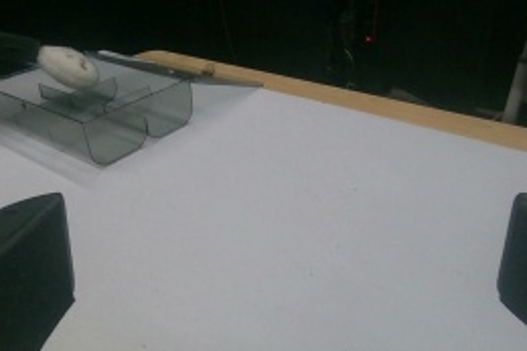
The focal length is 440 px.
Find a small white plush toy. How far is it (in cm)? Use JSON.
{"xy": [63, 61], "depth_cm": 46.1}
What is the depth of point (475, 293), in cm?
23.7
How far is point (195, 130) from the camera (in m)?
0.431
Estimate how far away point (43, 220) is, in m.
0.078
